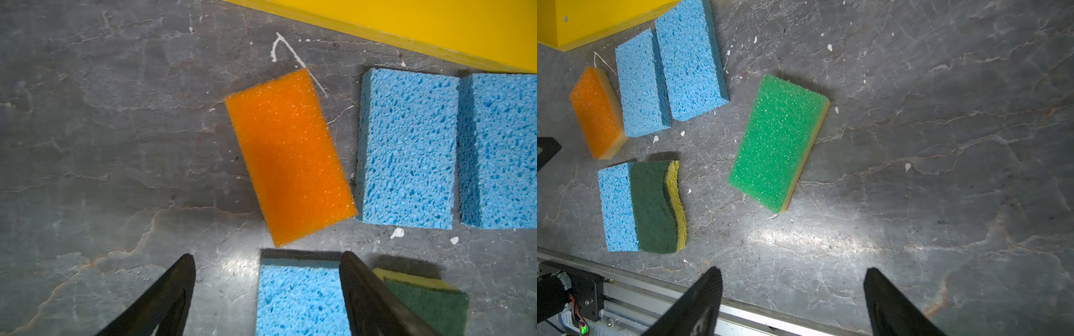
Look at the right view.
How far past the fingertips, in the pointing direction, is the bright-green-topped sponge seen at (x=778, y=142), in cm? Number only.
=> 11.1
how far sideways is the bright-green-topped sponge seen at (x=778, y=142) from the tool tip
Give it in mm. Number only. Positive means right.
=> -13
